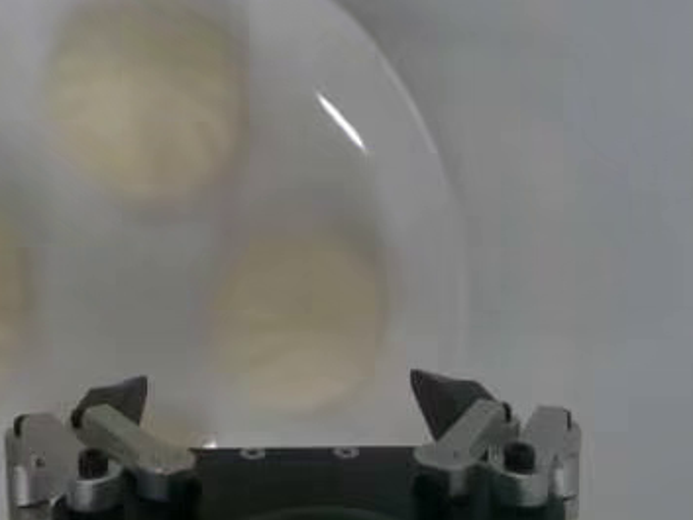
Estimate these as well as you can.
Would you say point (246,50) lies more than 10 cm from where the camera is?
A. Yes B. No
A
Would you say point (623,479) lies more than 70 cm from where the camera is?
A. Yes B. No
B
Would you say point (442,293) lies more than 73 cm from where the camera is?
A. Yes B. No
B
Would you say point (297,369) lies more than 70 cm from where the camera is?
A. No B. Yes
A
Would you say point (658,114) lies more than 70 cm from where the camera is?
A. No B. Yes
A
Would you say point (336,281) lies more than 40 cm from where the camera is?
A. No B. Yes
A
